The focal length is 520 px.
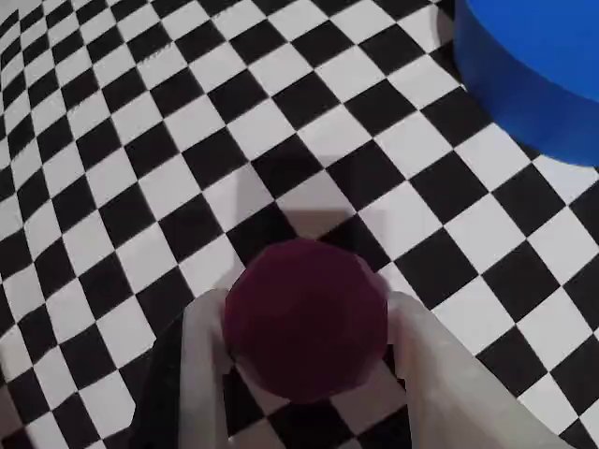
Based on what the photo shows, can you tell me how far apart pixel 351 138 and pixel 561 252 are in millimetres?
84

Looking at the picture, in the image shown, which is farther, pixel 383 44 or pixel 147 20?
pixel 147 20

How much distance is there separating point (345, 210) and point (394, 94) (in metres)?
0.049

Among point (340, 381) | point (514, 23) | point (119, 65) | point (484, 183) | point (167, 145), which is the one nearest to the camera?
point (340, 381)

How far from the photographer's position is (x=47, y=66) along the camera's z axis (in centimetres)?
22.4

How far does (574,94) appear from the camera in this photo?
0.432ft

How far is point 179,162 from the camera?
0.616 feet

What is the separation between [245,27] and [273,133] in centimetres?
6.0

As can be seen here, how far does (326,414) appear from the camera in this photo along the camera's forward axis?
0.148m

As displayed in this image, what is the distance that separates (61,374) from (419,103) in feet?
0.565

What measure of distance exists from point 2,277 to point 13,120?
88 millimetres

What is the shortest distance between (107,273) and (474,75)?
0.153 meters

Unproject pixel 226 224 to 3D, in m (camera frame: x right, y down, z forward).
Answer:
(-0.038, 0.002, 0.176)

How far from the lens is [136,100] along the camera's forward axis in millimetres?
203

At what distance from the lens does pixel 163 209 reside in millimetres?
181

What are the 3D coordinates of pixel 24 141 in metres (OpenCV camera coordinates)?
(-0.155, -0.039, 0.207)

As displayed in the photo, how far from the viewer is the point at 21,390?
16.1cm

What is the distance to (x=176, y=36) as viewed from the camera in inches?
8.44

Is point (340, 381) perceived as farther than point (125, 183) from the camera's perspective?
No

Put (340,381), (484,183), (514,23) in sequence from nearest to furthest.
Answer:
(340,381), (514,23), (484,183)

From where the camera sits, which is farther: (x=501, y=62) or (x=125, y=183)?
(x=125, y=183)

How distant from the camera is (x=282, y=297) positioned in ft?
0.348

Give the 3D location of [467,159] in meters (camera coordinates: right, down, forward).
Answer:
(0.045, -0.021, 0.172)
